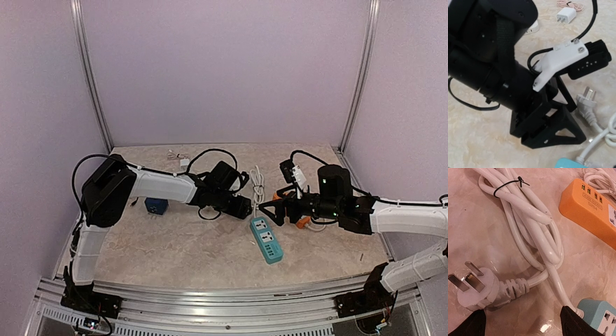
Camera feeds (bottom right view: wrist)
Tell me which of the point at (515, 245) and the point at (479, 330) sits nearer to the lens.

point at (479, 330)

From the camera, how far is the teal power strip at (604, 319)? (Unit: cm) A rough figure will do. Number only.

10

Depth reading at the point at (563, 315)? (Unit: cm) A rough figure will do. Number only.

9

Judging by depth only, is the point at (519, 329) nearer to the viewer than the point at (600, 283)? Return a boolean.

True

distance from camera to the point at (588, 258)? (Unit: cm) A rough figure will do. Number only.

15

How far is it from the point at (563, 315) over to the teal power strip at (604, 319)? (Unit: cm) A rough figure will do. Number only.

6

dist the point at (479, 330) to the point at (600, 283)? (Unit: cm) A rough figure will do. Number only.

15

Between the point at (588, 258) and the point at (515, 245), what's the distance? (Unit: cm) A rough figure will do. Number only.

9

